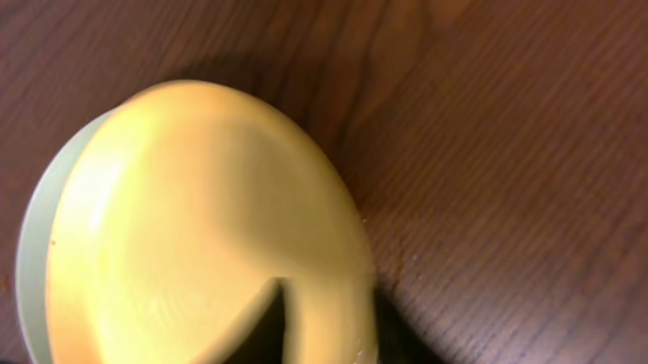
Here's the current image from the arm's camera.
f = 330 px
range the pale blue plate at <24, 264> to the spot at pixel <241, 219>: 0.13m
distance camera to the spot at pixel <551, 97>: 0.16m
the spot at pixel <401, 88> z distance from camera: 0.17m
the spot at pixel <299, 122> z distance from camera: 0.18m
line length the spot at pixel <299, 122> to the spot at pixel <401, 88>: 0.06m
